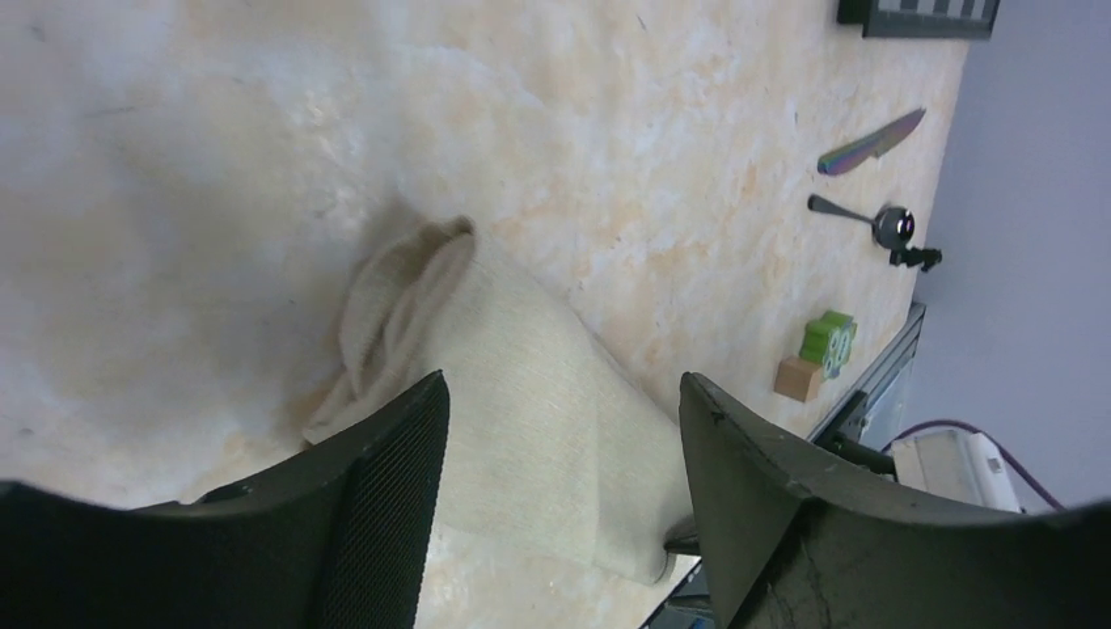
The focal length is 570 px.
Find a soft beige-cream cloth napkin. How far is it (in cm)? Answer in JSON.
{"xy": [565, 475], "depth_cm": 21.7}
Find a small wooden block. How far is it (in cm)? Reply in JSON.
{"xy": [799, 374], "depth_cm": 41.8}
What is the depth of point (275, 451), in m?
0.160
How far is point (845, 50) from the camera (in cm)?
35.7
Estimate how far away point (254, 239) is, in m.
0.141
